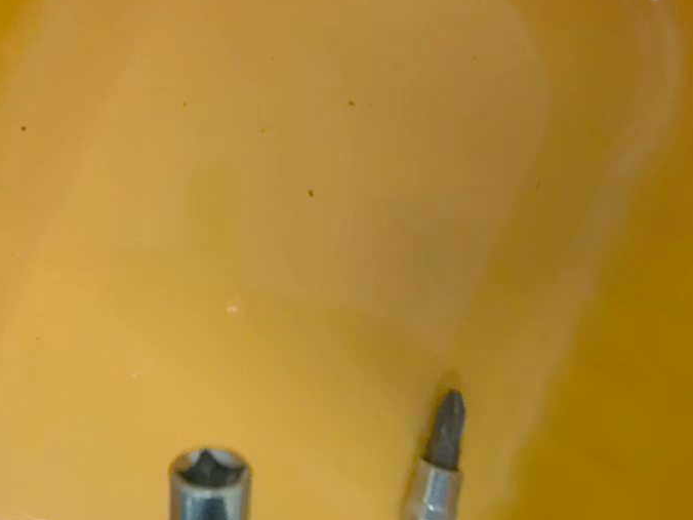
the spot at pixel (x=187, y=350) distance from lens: 0.155 m.
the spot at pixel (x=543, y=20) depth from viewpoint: 0.164 m.
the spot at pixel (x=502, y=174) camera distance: 0.166 m.
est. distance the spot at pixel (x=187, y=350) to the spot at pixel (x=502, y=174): 0.080 m.
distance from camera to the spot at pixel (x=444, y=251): 0.165 m.
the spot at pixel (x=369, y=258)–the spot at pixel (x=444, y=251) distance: 0.017 m.
